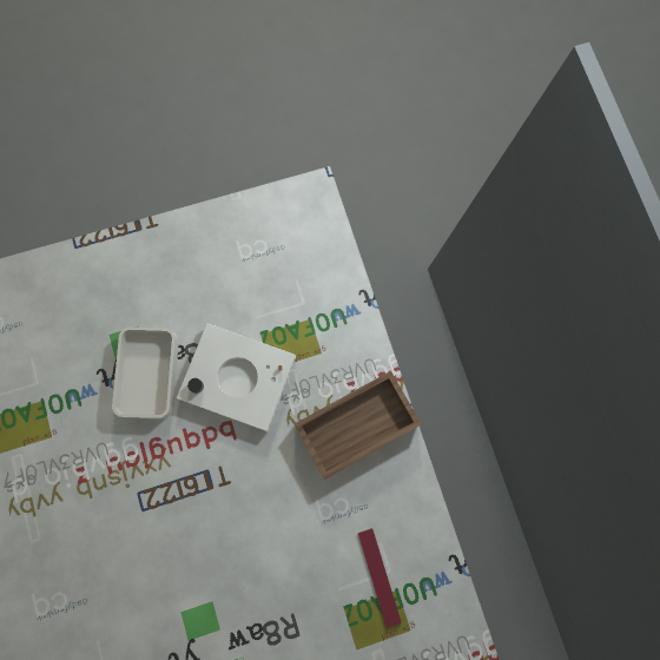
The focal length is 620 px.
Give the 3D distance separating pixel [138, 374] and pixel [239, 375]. 126 mm.
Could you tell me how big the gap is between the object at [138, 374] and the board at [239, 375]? 6 mm.
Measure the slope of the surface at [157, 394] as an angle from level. 0°.
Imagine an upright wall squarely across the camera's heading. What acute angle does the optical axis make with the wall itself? 11°.
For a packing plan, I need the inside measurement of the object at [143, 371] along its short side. 61 mm.
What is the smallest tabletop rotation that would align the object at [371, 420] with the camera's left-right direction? 29°.
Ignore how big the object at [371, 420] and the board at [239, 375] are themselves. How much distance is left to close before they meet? 28 mm.
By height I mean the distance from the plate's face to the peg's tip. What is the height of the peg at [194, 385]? 12 mm.
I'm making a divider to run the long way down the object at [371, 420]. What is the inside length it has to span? 120 mm.
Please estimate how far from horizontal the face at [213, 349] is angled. 0°.
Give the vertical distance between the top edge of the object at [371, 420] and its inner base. 24 mm.
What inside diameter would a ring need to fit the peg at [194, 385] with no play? 17 mm.
